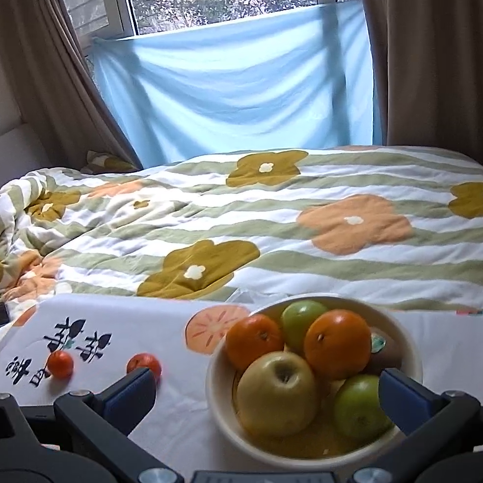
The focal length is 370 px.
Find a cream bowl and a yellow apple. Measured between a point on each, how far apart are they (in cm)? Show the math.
Cream bowl: at (224, 415), depth ≈ 31.2 cm
Yellow apple: at (277, 393), depth ≈ 28.4 cm
Gap across the image ≈ 5.5 cm
Depth gap = 31.2 - 28.4 = 2.8 cm
Straight-line distance = sqrt(gap across the image^2 + depth gap^2) = sqrt(5.5^2 + 2.8^2) = 6.2 cm
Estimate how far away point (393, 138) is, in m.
1.353
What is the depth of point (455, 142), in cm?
127.0
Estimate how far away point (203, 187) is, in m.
1.243
